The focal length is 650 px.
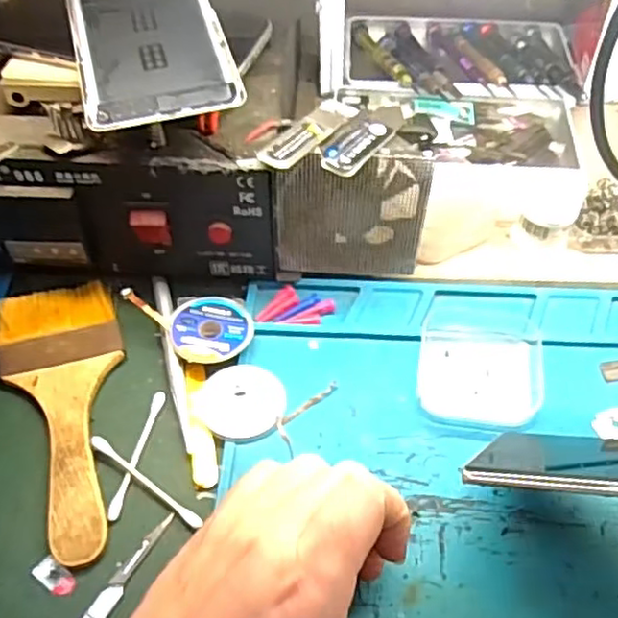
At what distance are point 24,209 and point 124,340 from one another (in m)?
0.082

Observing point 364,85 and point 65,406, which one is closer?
point 65,406

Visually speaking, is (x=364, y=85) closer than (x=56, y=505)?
No

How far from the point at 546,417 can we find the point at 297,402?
0.417ft

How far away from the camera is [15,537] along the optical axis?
291 millimetres

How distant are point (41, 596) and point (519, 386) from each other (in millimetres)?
247

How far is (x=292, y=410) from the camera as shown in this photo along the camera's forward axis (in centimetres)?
33.0

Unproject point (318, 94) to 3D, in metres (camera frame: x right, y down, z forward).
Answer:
(0.008, -0.164, 0.529)

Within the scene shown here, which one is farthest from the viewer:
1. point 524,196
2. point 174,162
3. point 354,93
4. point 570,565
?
point 354,93

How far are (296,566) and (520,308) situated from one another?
217mm

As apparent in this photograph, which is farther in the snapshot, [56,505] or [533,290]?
[533,290]

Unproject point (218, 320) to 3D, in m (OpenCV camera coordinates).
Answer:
(-0.049, 0.008, 0.359)

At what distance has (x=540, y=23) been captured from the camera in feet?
1.898

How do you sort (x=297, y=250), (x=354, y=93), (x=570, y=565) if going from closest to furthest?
1. (x=570, y=565)
2. (x=297, y=250)
3. (x=354, y=93)

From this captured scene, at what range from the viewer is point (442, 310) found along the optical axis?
0.370 meters

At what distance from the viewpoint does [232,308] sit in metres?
0.367

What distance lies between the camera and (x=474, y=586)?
0.270m

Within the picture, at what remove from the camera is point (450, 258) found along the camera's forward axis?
417 mm

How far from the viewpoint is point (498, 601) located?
0.872 feet

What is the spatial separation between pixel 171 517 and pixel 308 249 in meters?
0.166

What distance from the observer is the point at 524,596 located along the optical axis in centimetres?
26.6

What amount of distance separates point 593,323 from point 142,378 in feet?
0.825

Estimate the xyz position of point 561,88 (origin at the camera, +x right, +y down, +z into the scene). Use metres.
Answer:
(0.189, -0.162, 0.499)
